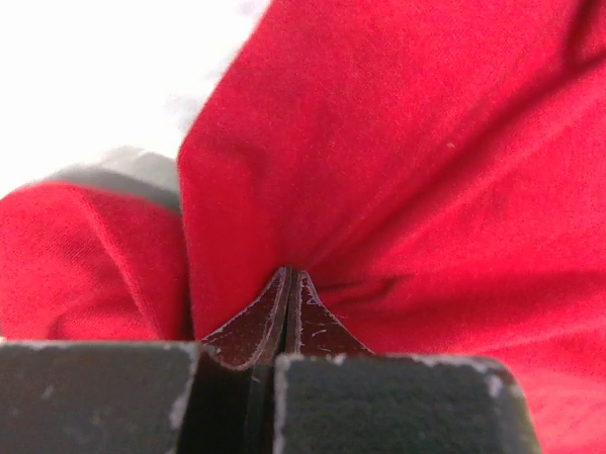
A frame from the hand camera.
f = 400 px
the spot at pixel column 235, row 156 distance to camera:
12.3 cm
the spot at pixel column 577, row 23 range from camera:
11.8 cm
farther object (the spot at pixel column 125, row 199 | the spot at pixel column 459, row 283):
the spot at pixel column 459, row 283
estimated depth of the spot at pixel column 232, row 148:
12.1 cm
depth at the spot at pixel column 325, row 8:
10.7 cm
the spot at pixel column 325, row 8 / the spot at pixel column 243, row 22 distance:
2.3 cm
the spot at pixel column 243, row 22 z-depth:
10.4 cm
